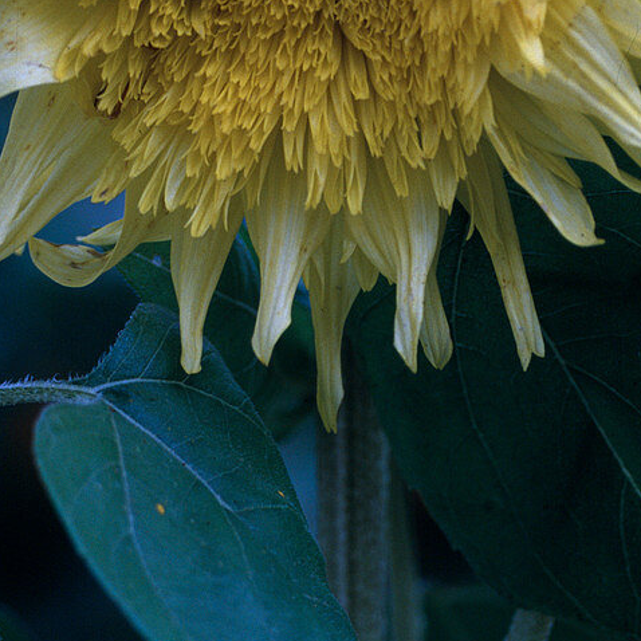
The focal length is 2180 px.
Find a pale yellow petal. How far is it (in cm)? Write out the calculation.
Location: (330, 314)
Edge pixels: (329, 431), (335, 215)
Apparent span = √((335 − 329)² + (431 − 215)²) = 216 px
True span ≈ 3.4 cm
Distance = focal length × true span / apparent span = 2180 × 3.4 / 216 = 34.3 cm
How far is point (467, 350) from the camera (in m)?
0.347
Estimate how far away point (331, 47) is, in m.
0.329
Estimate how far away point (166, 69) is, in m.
0.332
